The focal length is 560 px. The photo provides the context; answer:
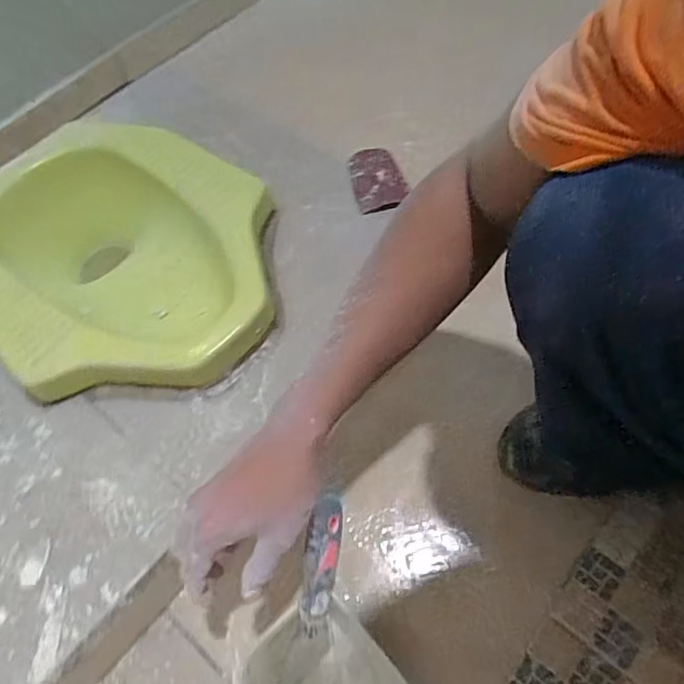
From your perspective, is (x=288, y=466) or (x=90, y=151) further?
(x=90, y=151)

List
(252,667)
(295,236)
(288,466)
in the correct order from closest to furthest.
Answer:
1. (288,466)
2. (252,667)
3. (295,236)

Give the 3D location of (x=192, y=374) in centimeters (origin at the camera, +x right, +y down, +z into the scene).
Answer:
(-16.3, 3.5, 61.3)

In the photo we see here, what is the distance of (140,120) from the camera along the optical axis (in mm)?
853

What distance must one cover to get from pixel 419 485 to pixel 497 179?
0.368m

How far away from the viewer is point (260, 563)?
1.365 feet

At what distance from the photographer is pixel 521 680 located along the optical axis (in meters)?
0.541

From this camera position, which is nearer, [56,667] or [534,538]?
[56,667]

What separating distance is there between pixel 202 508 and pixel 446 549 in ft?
0.997

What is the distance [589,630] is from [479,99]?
764 millimetres

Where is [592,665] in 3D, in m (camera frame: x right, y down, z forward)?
(0.243, 0.314, 0.545)

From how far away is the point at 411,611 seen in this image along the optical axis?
0.572 m

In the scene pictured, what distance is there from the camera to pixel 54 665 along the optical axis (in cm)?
50.5

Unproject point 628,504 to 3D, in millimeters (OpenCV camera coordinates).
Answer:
(310, 176, 608)

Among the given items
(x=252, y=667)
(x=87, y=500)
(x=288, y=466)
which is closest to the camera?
(x=288, y=466)

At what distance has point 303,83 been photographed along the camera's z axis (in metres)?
0.930

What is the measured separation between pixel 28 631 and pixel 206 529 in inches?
10.38

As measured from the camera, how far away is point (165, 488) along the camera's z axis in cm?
57.9

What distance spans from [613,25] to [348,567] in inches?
20.62

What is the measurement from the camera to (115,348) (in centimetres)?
61.9

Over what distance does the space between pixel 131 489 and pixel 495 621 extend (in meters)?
0.397

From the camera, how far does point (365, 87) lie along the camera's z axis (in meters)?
1.119

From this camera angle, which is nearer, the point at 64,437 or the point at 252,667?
the point at 252,667
